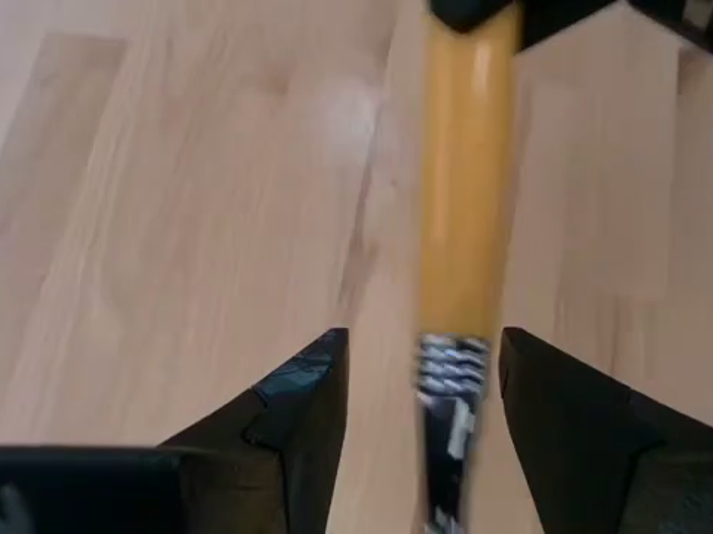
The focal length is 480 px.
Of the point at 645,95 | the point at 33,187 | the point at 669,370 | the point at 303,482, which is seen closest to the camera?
the point at 303,482

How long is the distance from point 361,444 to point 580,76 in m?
0.200

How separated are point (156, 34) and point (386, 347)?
8.17 inches

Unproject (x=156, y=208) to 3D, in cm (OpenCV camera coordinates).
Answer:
(-9.5, -2.8, 23.4)

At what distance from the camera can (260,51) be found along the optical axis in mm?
252

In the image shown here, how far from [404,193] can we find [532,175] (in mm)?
59

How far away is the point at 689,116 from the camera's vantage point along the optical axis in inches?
8.58

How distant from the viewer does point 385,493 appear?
0.620ft

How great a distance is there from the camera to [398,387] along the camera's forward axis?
0.654ft

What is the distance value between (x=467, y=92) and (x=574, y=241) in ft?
0.481

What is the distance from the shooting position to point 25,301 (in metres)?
0.228

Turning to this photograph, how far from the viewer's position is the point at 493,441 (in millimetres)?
190

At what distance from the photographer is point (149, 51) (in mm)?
260

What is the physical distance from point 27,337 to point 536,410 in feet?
0.750

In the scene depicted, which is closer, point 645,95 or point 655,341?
point 655,341

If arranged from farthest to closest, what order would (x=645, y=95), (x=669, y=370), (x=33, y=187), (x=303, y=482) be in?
1. (x=33, y=187)
2. (x=645, y=95)
3. (x=669, y=370)
4. (x=303, y=482)

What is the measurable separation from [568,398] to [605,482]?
0.013 m

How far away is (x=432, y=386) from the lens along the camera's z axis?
8.5 cm

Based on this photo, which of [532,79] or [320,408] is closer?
[320,408]

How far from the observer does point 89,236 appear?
23.3cm

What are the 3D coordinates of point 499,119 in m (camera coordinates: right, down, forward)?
(0.026, -0.027, 0.086)

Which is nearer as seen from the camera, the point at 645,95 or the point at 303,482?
the point at 303,482

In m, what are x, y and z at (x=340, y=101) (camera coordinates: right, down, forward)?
(-0.007, -0.082, 0.239)
